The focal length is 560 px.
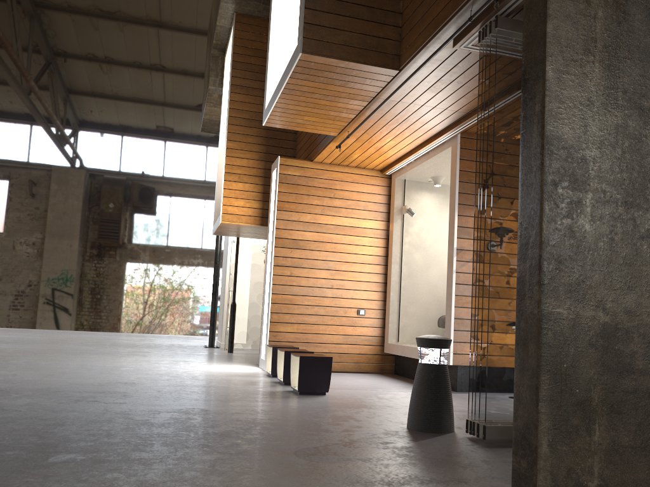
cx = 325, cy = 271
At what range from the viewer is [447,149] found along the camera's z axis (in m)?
6.90

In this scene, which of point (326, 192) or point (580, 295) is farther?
point (326, 192)

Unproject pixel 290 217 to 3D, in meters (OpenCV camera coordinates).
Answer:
(-0.50, -0.79, 8.12)

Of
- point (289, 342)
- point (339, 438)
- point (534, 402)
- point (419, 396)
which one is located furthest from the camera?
point (289, 342)

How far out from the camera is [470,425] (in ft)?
12.9

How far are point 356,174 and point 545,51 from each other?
6.40 m

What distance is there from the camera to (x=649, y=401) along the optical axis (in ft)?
6.94

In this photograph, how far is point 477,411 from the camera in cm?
391

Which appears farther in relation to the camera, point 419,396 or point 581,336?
point 419,396

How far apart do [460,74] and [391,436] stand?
10.8 ft

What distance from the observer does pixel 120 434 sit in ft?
11.3

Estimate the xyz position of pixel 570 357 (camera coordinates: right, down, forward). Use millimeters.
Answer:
(890, 311, 2034)

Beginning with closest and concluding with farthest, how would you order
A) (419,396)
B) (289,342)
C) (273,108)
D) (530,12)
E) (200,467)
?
(530,12), (200,467), (419,396), (273,108), (289,342)

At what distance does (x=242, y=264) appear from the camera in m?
12.0

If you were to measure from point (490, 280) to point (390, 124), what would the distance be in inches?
127

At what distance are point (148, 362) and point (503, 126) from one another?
6197 millimetres

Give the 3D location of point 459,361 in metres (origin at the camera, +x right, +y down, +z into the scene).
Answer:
(1.54, 1.03, 6.43)

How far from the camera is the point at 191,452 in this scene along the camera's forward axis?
3108 mm

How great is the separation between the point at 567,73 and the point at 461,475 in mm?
1997

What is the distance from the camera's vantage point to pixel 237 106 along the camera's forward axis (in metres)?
9.21

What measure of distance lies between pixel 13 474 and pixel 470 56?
4430mm

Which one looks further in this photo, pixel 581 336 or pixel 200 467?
pixel 200 467

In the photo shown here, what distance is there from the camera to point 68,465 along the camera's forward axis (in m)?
2.73
